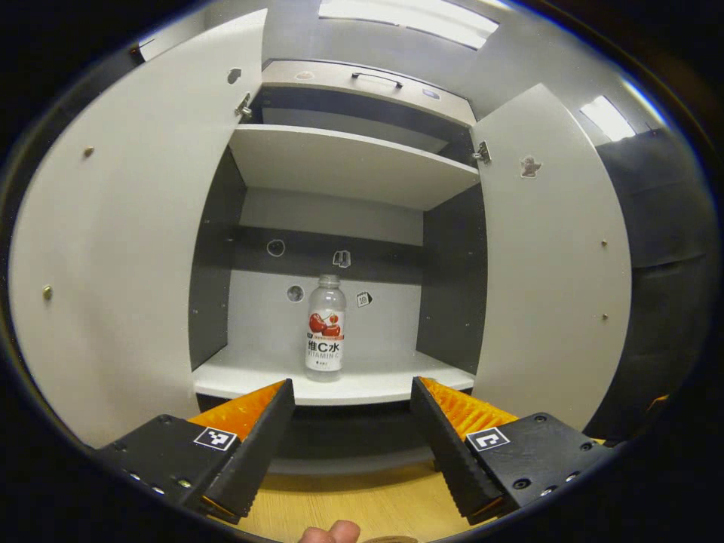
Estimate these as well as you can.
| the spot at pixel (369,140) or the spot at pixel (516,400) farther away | the spot at pixel (369,140) |
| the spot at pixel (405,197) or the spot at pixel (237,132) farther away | the spot at pixel (405,197) |
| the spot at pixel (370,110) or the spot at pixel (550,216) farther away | the spot at pixel (370,110) |
